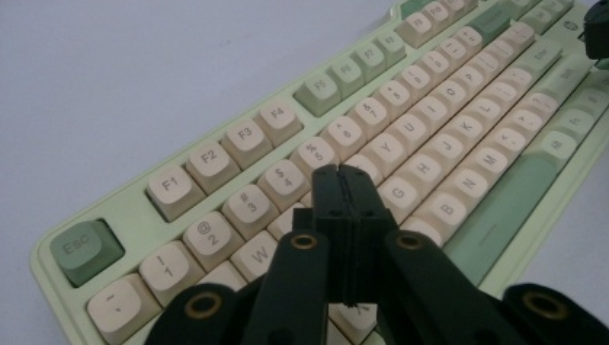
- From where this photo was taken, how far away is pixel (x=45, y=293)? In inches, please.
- It's 4.4 in away.
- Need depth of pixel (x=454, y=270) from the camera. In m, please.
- It's roughly 0.061 m from the lens.
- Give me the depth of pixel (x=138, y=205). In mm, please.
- It's 131 mm away.
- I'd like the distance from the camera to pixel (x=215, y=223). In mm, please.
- Close to 122 mm.
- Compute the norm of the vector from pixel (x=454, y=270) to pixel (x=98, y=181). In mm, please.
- It comes to 179 mm.
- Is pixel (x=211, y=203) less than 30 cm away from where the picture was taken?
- Yes
